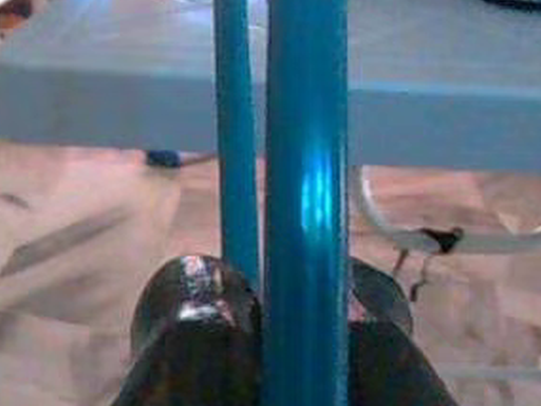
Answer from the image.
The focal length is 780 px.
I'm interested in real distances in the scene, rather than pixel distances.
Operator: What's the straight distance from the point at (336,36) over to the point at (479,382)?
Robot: 1283mm
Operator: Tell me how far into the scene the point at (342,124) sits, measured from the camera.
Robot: 69mm
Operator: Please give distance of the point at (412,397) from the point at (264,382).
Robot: 13mm
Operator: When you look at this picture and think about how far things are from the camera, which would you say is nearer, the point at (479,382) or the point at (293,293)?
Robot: The point at (293,293)
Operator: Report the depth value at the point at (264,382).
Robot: 62mm
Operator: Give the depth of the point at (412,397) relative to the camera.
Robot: 66mm
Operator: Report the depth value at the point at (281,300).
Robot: 63mm
